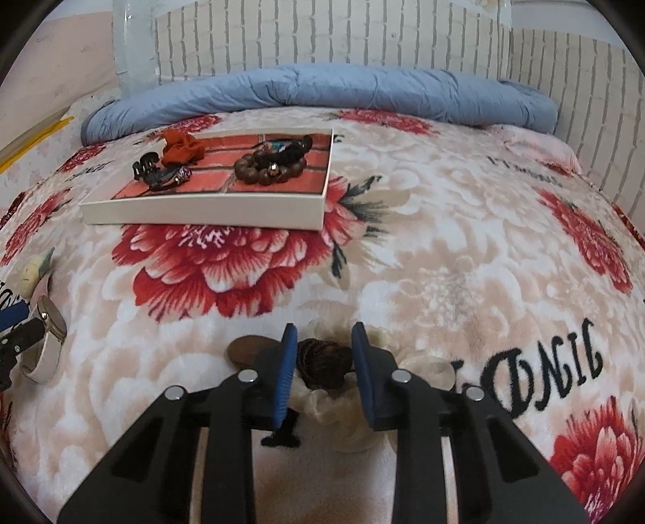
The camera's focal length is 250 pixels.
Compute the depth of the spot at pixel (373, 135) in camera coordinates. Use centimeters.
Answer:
about 42.6 cm
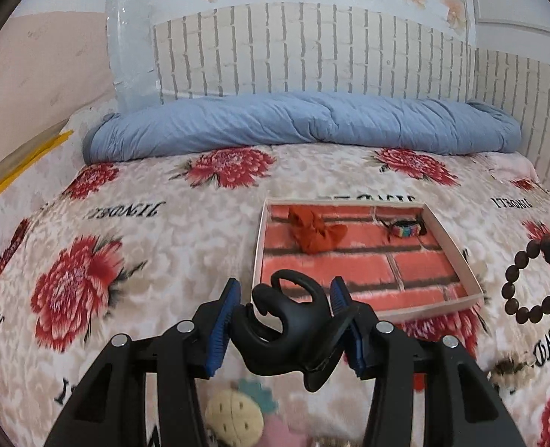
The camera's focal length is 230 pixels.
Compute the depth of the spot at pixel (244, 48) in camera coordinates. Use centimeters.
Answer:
about 86.6 cm
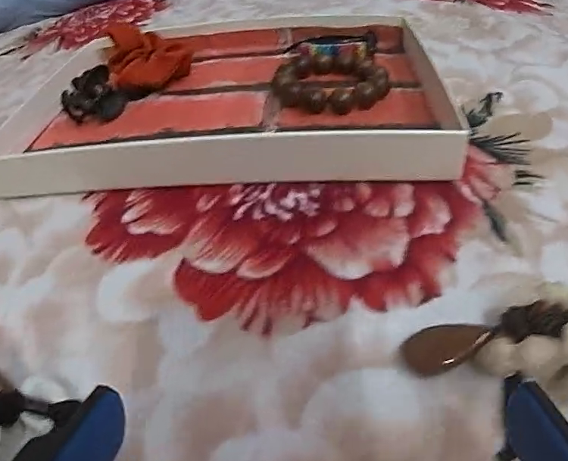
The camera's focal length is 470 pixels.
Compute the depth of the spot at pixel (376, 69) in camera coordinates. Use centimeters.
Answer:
about 35.5 cm
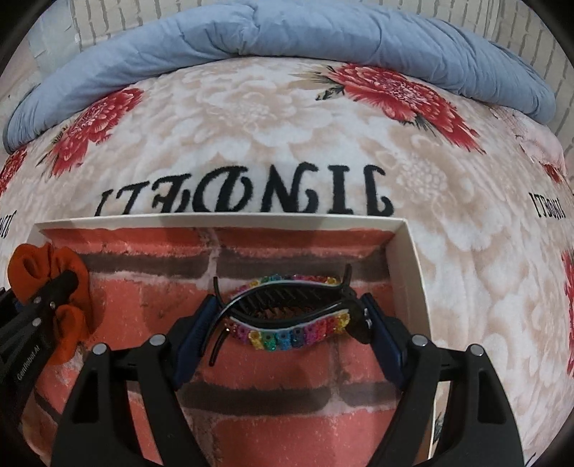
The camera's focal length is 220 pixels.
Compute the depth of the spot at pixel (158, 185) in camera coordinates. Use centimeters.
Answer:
about 16.5 cm
